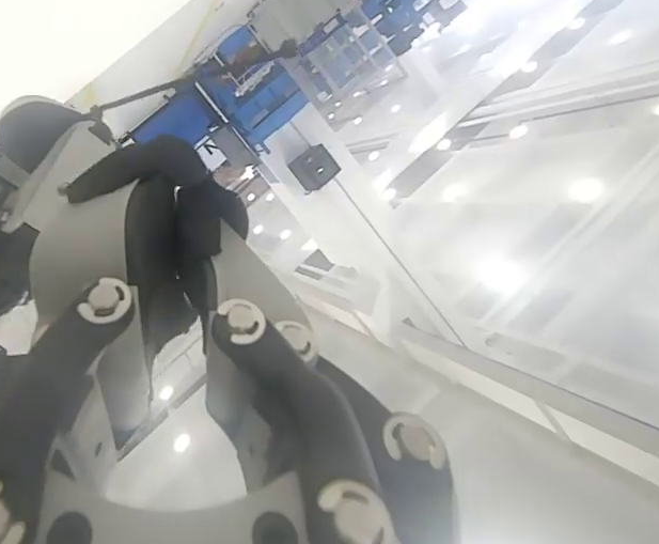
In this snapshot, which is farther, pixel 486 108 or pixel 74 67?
pixel 486 108

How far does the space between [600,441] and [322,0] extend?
6.448 meters

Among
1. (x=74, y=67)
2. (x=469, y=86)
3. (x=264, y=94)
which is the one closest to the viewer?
(x=74, y=67)

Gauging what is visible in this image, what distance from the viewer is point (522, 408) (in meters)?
8.422

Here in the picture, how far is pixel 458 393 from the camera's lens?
9413 mm

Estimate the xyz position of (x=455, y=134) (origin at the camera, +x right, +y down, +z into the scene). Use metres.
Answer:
(1.965, -2.419, 8.819)

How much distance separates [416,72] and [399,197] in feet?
6.969

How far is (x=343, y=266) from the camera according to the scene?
29.581ft

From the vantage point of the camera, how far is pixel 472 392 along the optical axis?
9290mm

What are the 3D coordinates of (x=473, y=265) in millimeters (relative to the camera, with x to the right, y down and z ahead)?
(2104, -219, 8834)

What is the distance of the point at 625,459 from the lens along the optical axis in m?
7.532

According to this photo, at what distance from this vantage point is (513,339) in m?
9.332

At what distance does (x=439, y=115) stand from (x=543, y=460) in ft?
16.452

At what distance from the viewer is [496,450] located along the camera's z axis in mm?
8571

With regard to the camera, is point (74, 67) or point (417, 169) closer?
point (74, 67)

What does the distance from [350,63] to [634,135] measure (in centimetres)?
508.5

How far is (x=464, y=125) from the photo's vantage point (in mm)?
8795

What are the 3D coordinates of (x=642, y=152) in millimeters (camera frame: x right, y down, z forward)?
(4461, -1967, 8824)

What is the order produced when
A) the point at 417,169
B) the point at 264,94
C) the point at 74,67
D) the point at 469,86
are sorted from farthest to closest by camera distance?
the point at 417,169
the point at 469,86
the point at 264,94
the point at 74,67

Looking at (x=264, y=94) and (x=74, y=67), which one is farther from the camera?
(x=264, y=94)

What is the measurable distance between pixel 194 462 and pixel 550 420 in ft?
18.110

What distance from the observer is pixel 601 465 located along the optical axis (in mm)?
7700

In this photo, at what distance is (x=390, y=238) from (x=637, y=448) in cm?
366.6
